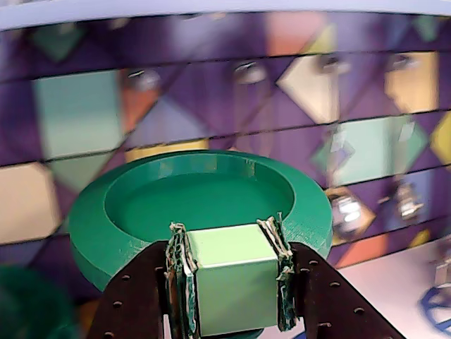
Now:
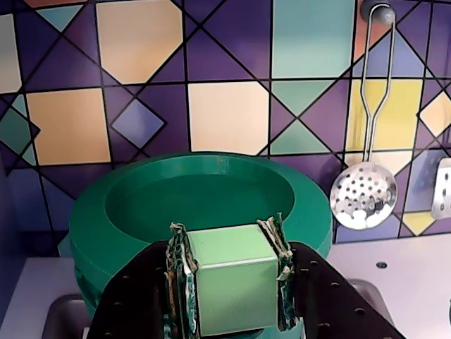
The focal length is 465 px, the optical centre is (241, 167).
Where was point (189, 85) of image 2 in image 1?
out of view
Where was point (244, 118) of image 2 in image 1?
[26, 201]
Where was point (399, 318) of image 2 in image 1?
out of view
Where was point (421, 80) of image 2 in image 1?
[203, 143]
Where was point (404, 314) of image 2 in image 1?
out of view
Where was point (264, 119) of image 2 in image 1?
[48, 199]
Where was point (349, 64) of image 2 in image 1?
[127, 135]
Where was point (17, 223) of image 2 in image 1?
out of view
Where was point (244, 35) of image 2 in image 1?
[14, 117]
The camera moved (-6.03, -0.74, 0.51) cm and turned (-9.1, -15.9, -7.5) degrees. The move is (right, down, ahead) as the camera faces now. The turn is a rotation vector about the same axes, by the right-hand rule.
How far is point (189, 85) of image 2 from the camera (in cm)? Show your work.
Same point in image 1: out of view, so can't triangulate
Depth: about 33.2 cm
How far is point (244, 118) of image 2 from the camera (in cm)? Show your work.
Same point in image 1: (26, 201)
Lens distortion: too large to triangulate
Depth: about 34.5 cm
